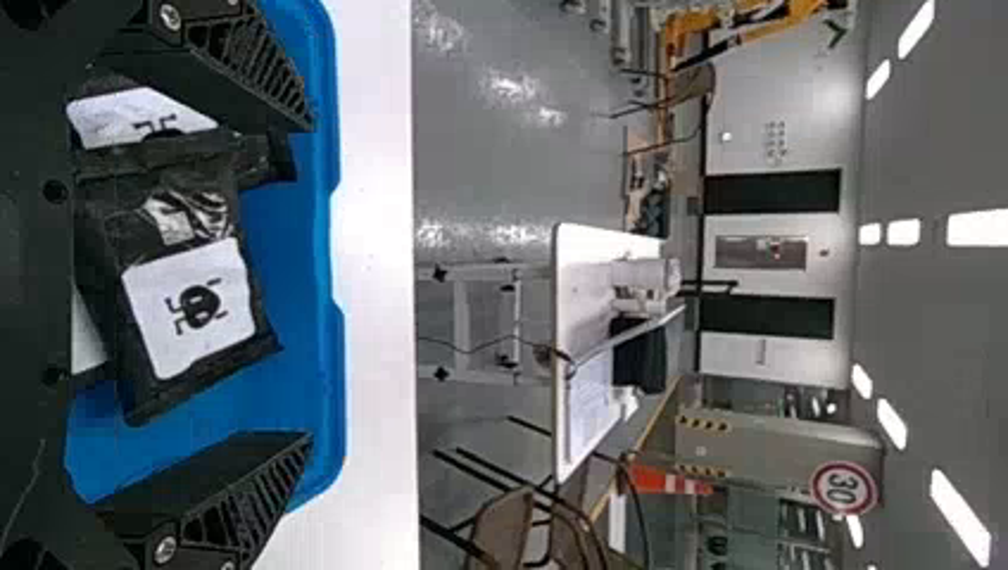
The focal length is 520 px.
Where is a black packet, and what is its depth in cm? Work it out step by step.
Pixel: (165, 279)
Edges: (170, 138), (181, 399)
Span in the image = √((181 − 170)² + (399 − 138)²) = 261 px
True span ≈ 13.9 cm
Distance = focal length × true span / span in the image = 520 × 13.9 / 261 = 27.7 cm
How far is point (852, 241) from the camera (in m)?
7.07
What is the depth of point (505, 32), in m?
2.46
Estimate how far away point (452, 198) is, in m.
2.11
